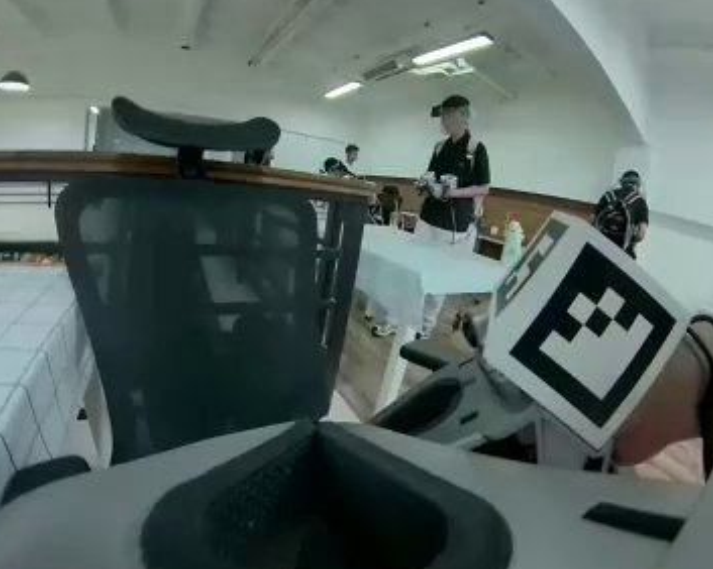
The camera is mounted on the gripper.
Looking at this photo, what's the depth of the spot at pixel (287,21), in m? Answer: 3.566 m
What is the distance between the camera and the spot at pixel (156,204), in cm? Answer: 47.8 cm
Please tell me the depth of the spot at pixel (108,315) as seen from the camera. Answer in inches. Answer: 15.5 in
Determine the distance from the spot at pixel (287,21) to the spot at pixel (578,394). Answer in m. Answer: 5.338 m
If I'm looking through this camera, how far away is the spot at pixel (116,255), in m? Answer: 0.414 m
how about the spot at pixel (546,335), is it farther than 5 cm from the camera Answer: Yes
